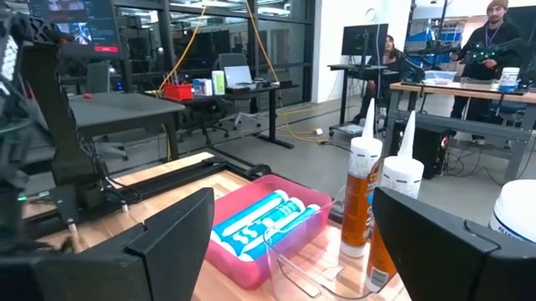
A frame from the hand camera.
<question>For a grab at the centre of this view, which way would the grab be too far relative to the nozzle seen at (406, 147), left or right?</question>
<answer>left</answer>
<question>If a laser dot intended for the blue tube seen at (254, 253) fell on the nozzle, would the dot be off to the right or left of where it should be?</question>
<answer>right</answer>
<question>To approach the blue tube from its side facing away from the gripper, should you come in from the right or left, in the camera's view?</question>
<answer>left</answer>
